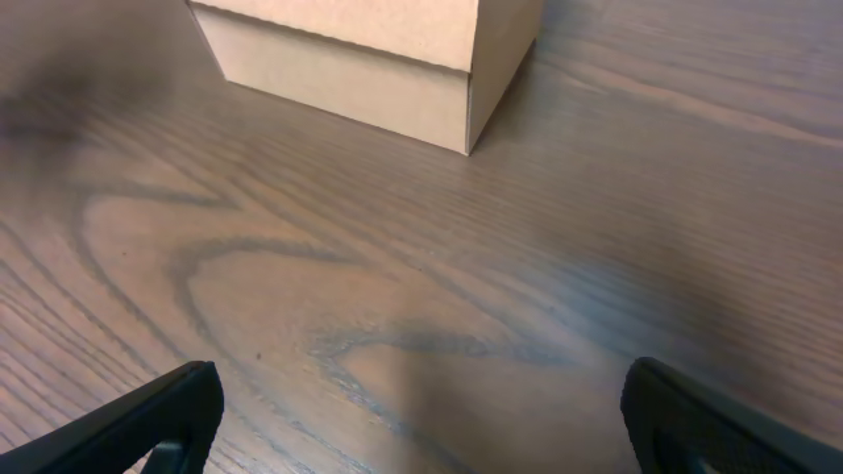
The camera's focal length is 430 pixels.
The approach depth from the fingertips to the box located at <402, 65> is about 15.8 centimeters.
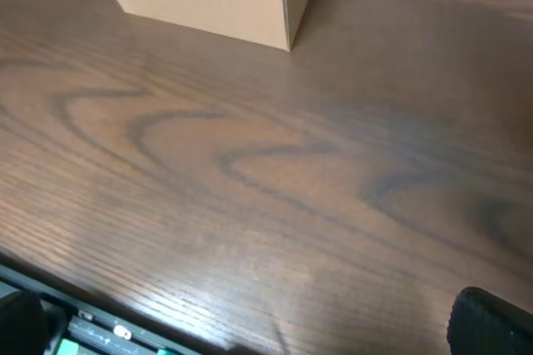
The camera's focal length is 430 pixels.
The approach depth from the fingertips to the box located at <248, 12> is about 33.9 centimeters.
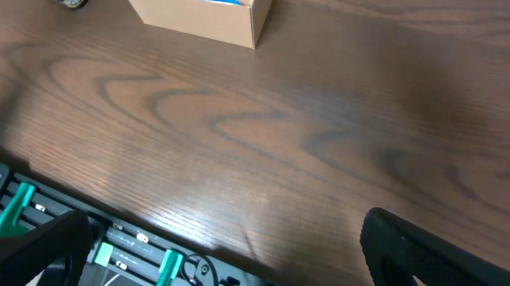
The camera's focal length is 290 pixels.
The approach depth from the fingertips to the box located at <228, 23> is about 34.1 centimeters.
